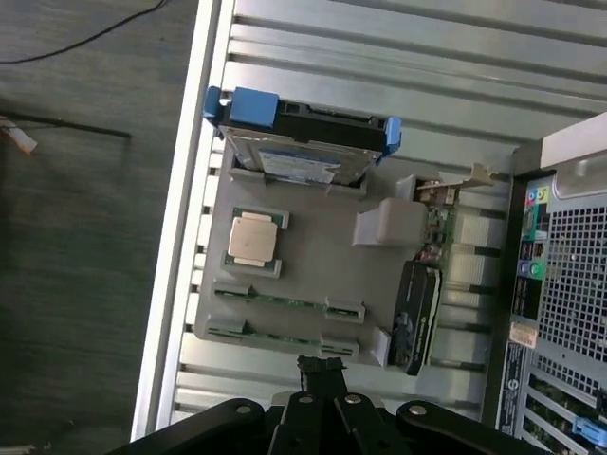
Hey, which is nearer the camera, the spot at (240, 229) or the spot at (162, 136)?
The spot at (240, 229)
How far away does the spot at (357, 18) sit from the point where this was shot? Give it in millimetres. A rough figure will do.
387 mm
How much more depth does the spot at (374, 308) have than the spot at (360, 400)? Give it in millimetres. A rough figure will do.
264 mm
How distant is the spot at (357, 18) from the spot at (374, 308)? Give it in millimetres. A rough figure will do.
300 mm
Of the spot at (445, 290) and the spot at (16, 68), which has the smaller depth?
The spot at (445, 290)
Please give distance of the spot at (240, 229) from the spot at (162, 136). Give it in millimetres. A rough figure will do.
1000 mm
